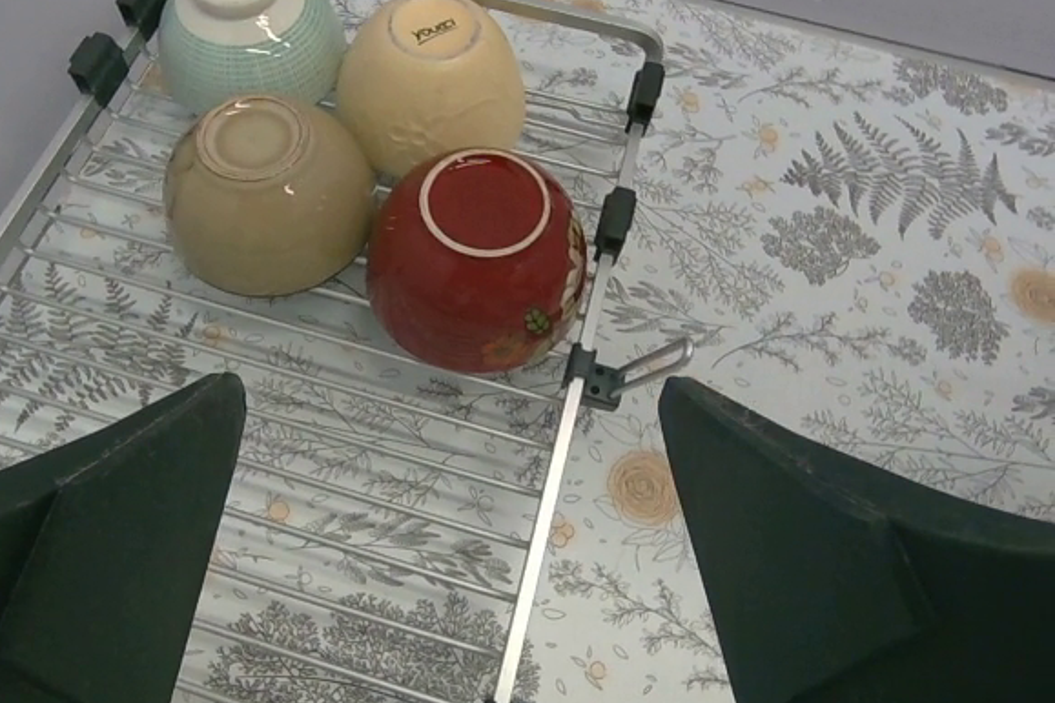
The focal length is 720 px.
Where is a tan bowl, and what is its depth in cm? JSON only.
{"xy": [266, 192], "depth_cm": 32.9}
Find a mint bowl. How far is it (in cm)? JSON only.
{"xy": [248, 31], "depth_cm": 38.3}
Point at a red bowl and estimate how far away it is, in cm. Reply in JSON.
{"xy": [476, 261], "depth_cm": 30.9}
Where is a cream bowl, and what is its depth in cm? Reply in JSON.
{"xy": [434, 82], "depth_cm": 35.9}
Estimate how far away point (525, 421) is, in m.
0.39
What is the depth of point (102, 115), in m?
0.46
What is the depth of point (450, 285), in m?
0.31
